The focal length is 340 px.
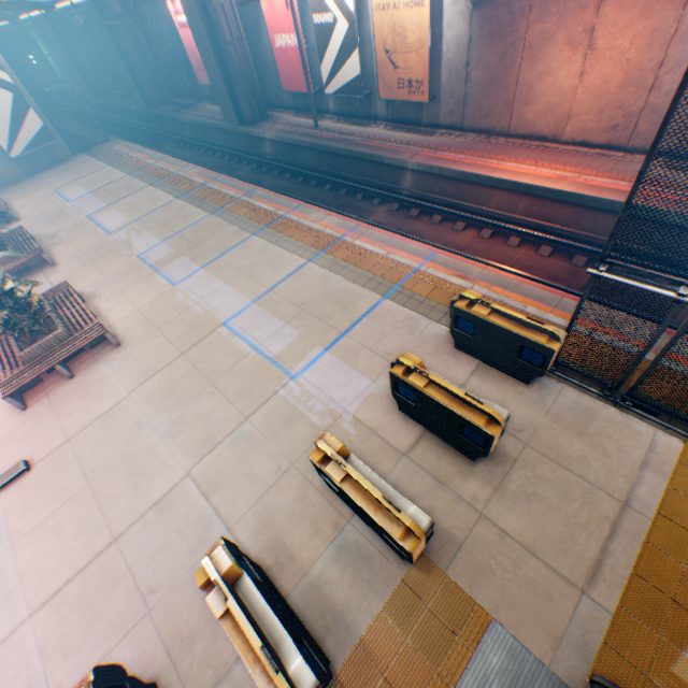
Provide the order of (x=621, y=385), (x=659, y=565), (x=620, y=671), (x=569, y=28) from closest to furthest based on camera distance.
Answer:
(x=620, y=671) → (x=659, y=565) → (x=621, y=385) → (x=569, y=28)

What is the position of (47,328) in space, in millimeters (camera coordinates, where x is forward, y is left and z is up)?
(9211, 7930, 417)

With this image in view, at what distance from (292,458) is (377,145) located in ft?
48.3

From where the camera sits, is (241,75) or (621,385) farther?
(241,75)

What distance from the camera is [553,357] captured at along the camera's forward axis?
609 cm

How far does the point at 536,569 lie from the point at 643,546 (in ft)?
4.99

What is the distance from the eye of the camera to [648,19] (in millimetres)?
9352

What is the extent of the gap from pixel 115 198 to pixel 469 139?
16.8 m

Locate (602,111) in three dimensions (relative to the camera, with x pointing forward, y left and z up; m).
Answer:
(11.18, -8.40, 7.56)

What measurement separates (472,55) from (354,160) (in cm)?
591

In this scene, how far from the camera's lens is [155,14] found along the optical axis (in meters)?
24.2

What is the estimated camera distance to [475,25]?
12.0 meters

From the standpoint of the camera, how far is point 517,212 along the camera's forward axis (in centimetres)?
1216

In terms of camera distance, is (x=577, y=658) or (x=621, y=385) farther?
(x=621, y=385)

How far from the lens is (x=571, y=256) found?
10.7m

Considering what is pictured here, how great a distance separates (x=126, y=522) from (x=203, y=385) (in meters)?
3.03

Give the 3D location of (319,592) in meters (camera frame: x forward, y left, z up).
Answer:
(5.16, 0.36, -3.73)

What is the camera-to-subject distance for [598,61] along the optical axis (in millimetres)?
10531

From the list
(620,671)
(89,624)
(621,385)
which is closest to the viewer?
(620,671)

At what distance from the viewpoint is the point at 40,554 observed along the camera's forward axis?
6.25 metres

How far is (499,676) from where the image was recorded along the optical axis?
4.29m

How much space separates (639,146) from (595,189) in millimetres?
2387
